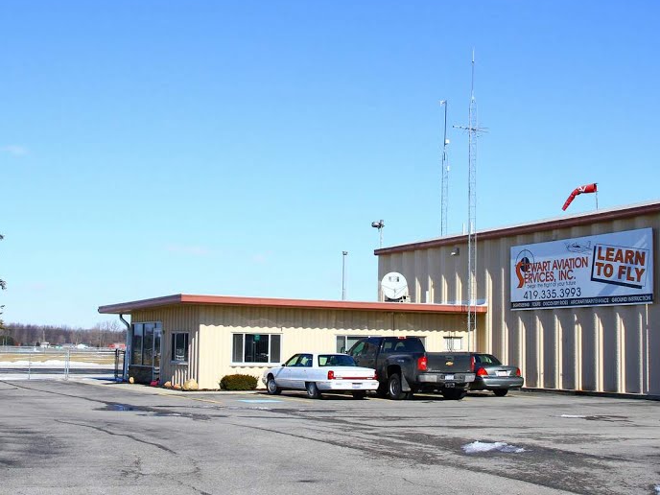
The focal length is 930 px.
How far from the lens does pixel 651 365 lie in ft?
96.2

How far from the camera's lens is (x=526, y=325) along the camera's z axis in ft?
115

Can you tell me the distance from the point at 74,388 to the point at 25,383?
4469mm

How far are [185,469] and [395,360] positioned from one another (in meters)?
17.0

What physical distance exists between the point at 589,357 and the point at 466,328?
697cm

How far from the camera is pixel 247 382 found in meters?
32.4

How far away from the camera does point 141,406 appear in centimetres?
2391

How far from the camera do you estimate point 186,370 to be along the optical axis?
3374 cm

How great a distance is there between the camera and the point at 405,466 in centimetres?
1249

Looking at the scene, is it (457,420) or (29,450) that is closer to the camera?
(29,450)

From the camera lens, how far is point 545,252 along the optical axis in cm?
3412

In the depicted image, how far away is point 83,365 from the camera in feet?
219

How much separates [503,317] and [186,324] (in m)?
12.1

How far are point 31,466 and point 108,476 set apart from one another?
1.37 meters

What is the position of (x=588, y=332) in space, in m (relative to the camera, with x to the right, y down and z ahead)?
(8.76, 2.87, 32.00)

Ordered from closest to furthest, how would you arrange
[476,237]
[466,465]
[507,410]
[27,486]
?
[27,486] < [466,465] < [507,410] < [476,237]

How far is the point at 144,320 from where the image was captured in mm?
39679

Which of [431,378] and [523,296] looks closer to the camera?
[431,378]

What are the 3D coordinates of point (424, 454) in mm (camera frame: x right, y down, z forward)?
(1392, 3049, 13908)

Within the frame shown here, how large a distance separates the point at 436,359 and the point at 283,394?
223 inches

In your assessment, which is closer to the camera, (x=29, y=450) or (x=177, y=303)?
(x=29, y=450)

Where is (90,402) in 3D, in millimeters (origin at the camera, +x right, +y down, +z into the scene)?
(-6461, 4181, 25183)

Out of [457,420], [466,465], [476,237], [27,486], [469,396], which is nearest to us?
[27,486]
